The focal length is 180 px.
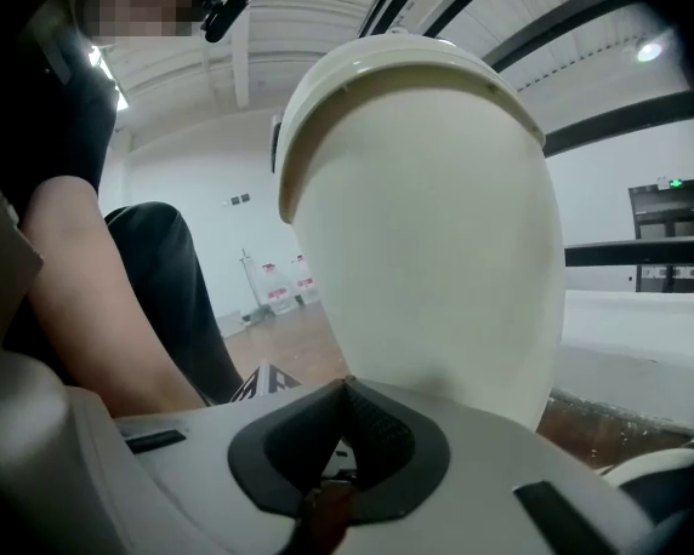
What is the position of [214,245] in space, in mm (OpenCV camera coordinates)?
(-1697, -424, 2036)

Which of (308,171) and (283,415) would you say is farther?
(308,171)

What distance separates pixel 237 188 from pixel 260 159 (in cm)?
53.8

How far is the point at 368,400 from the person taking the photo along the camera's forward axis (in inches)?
3.04

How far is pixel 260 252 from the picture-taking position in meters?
2.22

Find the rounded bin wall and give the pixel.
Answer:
(433, 218)

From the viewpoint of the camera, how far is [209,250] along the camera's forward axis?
79.36 inches

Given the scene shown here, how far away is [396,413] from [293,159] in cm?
15.2

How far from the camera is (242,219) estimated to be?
7.077 ft

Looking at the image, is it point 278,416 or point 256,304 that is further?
point 256,304

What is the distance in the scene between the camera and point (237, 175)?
6.944ft

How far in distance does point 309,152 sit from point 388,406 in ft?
0.47

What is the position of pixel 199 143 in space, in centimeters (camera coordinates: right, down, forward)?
(-213.1, -197.4, 189.4)

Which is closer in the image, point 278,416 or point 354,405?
point 278,416

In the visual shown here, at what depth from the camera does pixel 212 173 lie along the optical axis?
2003mm

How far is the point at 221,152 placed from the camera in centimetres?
202.0

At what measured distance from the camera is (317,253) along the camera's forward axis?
0.537ft

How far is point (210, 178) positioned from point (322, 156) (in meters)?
2.94
